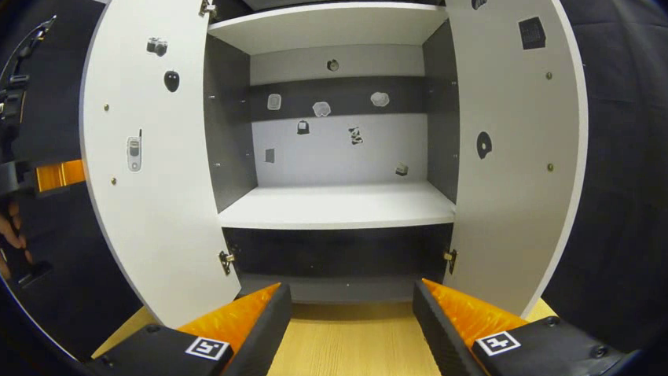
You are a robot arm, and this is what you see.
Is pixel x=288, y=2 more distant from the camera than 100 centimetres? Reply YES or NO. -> NO
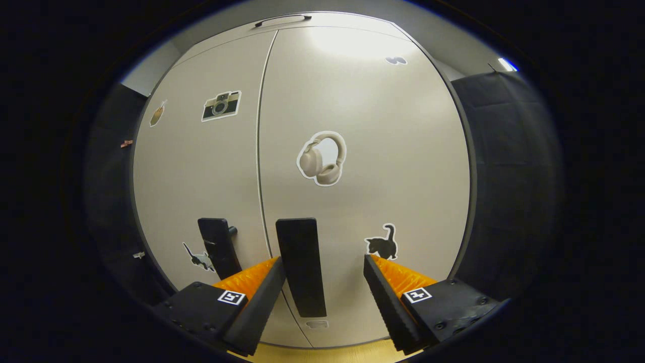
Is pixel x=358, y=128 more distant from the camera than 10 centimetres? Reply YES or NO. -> YES
